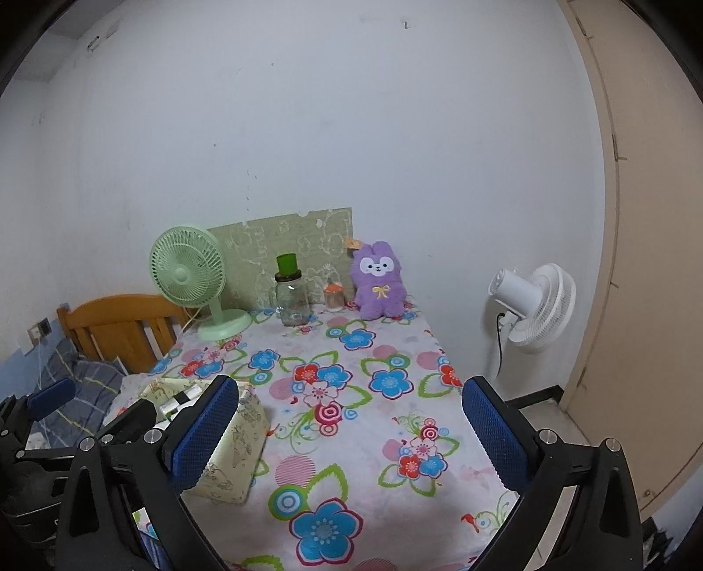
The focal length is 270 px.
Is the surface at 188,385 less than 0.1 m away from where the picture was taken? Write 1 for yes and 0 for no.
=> 0
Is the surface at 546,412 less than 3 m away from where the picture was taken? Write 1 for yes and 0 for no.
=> 1
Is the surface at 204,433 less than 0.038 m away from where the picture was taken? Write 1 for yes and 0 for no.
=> 0
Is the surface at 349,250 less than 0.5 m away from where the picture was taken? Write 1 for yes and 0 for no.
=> 0
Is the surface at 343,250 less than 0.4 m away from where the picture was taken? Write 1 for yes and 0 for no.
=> 0
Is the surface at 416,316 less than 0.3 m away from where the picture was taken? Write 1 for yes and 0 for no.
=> 0
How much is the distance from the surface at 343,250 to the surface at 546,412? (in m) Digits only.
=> 1.312
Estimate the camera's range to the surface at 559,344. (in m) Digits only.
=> 0.966
